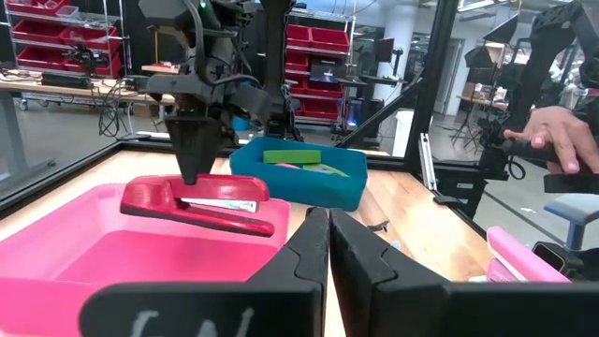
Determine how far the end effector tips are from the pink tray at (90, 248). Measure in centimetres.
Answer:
about 38 centimetres
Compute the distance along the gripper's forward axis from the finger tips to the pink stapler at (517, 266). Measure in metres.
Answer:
about 0.17 metres
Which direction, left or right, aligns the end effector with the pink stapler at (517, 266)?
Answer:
right
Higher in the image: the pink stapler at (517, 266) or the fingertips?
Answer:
the fingertips
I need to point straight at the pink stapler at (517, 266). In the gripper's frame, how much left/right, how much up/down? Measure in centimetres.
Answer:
right by 22 centimetres, down by 15 centimetres
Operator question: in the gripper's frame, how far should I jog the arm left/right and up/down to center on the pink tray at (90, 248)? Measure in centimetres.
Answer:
left by 27 centimetres, down by 16 centimetres
